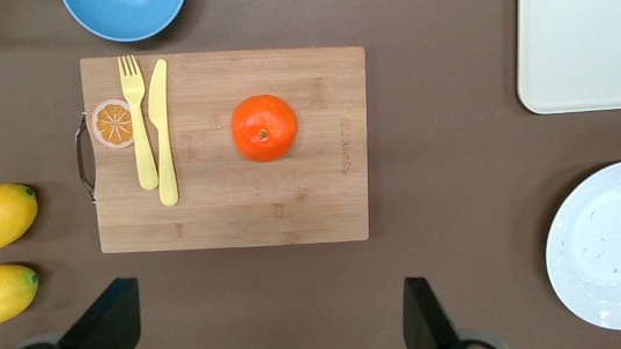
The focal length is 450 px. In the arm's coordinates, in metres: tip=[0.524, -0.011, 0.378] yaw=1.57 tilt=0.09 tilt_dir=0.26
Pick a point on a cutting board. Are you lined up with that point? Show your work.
Cutting board: at (305, 197)
Going straight down, the gripper lands at: (284, 124)
Gap right in the image ~ 0.023 m
Gap up in the image ~ -0.099 m
Image right, in the arm's axes = (cos(yaw), sin(yaw)) = (cos(1.57), sin(1.57)) = (0.001, 1.000)
Image up, in the arm's axes = (-sin(yaw), cos(yaw)) = (-1.000, 0.001)
Move = gap right * image right + gap up * image up = 0.023 * (0.001, 1.000) + (-0.099) * (-1.000, 0.001) = (0.099, 0.023) m
Goal = tip + move = (0.524, -0.011) + (0.099, 0.023) = (0.623, 0.012) m
Length of the move = sqrt(0.099**2 + 0.023**2) = 0.102 m
Lined up (within 0.02 m)? 0.102 >= 0.02, so no
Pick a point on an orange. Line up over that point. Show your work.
Orange: at (265, 121)
Going straight down, the gripper lands at: (284, 124)
Gap right in the image ~ -0.020 m
Gap up in the image ~ 0.004 m
Image right, in the arm's axes = (cos(yaw), sin(yaw)) = (cos(1.57), sin(1.57)) = (0.001, 1.000)
Image up, in the arm's axes = (-sin(yaw), cos(yaw)) = (-1.000, 0.001)
Move = gap right * image right + gap up * image up = -0.020 * (0.001, 1.000) + 0.004 * (-1.000, 0.001) = (-0.004, -0.020) m
Goal = tip + move = (0.524, -0.011) + (-0.004, -0.020) = (0.520, -0.031) m
Length of the move = sqrt((-0.004)**2 + (-0.020)**2) = 0.02040 m
Lined up already (within 0.02 m)? 0.02040 >= 0.02, so no
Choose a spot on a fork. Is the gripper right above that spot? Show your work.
Fork: at (133, 87)
Going straight down, the gripper lands at: (284, 124)
Gap right in the image ~ -0.174 m
Gap up in the image ~ 0.040 m
Image right, in the arm's axes = (cos(yaw), sin(yaw)) = (cos(1.57), sin(1.57)) = (0.001, 1.000)
Image up, in the arm's axes = (-sin(yaw), cos(yaw)) = (-1.000, 0.001)
Move = gap right * image right + gap up * image up = -0.174 * (0.001, 1.000) + 0.040 * (-1.000, 0.001) = (-0.040, -0.174) m
Goal = tip + move = (0.524, -0.011) + (-0.040, -0.174) = (0.484, -0.185) m
Length of the move = sqrt((-0.040)**2 + (-0.174)**2) = 0.179 m
Lined up (within 0.02 m)? 0.179 >= 0.02, so no
